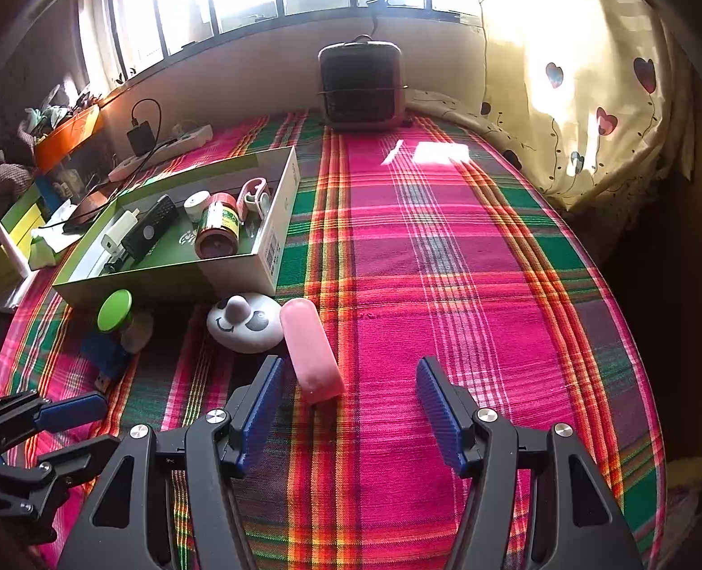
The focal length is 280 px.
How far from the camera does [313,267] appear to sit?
175 millimetres

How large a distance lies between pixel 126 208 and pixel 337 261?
293mm

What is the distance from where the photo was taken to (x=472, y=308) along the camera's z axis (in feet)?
0.478

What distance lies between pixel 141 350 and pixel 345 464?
14.8 cm

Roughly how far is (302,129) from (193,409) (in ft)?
1.330

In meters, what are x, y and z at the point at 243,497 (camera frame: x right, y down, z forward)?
(-0.048, 0.094, 0.089)

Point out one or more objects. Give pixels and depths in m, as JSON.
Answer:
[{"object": "pale pink case", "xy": [311, 350], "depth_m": 0.113}]

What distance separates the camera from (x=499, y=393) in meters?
0.112

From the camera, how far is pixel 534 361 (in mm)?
120

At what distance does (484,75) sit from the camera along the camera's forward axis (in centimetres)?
34.8

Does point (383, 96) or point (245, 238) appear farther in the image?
point (383, 96)

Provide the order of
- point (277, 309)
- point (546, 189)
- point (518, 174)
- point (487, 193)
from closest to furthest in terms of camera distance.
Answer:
point (277, 309), point (487, 193), point (518, 174), point (546, 189)

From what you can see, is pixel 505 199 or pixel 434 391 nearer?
pixel 434 391

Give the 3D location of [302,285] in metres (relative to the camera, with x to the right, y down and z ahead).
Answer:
(-0.029, 0.000, 0.166)

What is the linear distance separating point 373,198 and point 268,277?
11.9 centimetres

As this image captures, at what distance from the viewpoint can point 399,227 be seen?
195mm

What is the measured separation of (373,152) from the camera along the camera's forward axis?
29.2cm

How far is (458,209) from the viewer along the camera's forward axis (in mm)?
207
